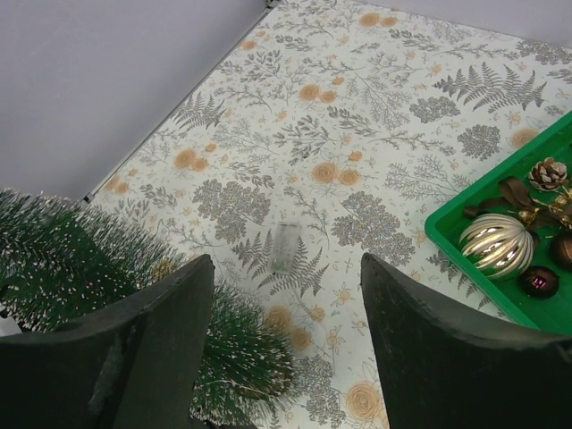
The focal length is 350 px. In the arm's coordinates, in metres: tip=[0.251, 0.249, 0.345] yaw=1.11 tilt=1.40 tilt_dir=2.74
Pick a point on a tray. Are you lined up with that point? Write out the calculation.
Tray: at (547, 315)
Going straight down, the gripper lands at: (373, 362)
Gap right in the picture: about 0.198 m
Gap up in the picture: about 0.040 m
Picture right, in the arm's axes = (cos(yaw), sin(yaw)) = (cos(1.11), sin(1.11)) = (0.445, 0.896)
Picture up, in the arm's axes = (-sin(yaw), cos(yaw)) = (-0.896, 0.445)
Move = gap right * picture right + gap up * picture up = 0.198 * (0.445, 0.896) + 0.040 * (-0.896, 0.445) = (0.052, 0.195) m
Goal = tip + move = (0.251, 0.249) + (0.052, 0.195) = (0.303, 0.444) m
Length of the move = sqrt(0.052^2 + 0.195^2) = 0.202 m
Lined up (within 0.02 m)? 0.202 >= 0.02, so no
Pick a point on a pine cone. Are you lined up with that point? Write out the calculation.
Pine cone: at (547, 176)
Going straight down, the gripper lands at: (373, 362)
Gap right in the picture: about 0.237 m
Gap up in the picture: about 0.195 m
Picture right, in the arm's axes = (cos(yaw), sin(yaw)) = (cos(1.11), sin(1.11)) = (0.445, 0.896)
Picture up, in the arm's axes = (-sin(yaw), cos(yaw)) = (-0.896, 0.445)
Move = gap right * picture right + gap up * picture up = 0.237 * (0.445, 0.896) + 0.195 * (-0.896, 0.445) = (-0.069, 0.299) m
Goal = tip + move = (0.251, 0.249) + (-0.069, 0.299) = (0.182, 0.548) m
Length of the move = sqrt((-0.069)^2 + 0.299^2) = 0.307 m
Lined up (within 0.02 m)? 0.307 >= 0.02, so no
